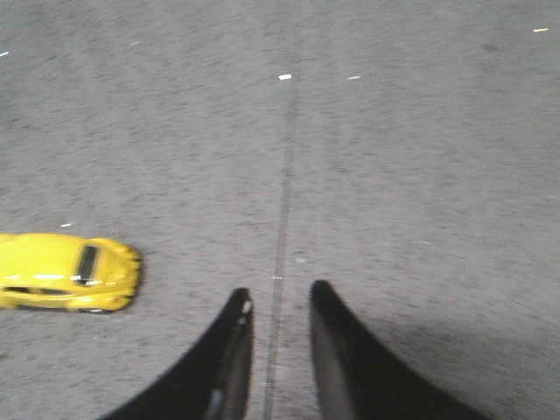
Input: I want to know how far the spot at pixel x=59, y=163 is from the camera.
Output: 13.4 in.
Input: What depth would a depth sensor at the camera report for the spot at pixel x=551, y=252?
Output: 11.1 in.
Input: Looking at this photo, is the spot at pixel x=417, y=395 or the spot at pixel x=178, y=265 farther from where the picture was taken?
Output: The spot at pixel x=178, y=265.
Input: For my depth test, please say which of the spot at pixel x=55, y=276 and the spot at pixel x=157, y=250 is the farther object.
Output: The spot at pixel x=157, y=250.
